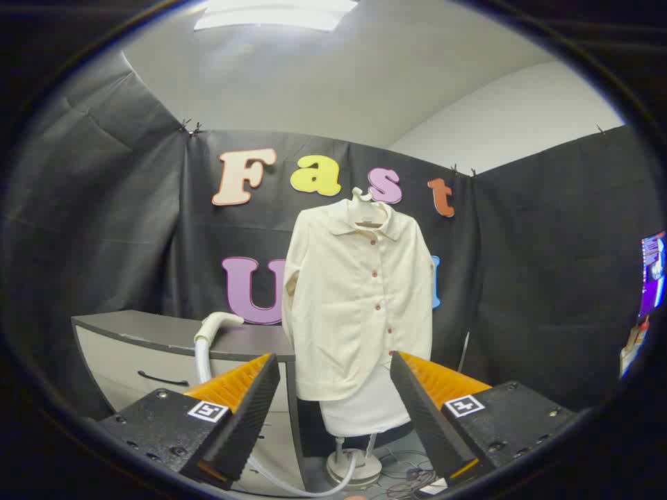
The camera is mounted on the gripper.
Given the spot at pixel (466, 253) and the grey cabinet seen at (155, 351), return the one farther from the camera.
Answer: the spot at pixel (466, 253)
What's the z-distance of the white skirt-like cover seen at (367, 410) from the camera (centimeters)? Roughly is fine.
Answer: 49 centimeters
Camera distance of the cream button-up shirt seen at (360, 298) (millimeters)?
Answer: 606 millimeters
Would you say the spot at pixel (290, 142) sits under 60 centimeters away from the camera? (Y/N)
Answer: N
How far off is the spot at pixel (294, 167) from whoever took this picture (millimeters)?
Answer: 1035 millimeters
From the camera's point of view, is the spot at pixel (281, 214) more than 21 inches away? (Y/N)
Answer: Y
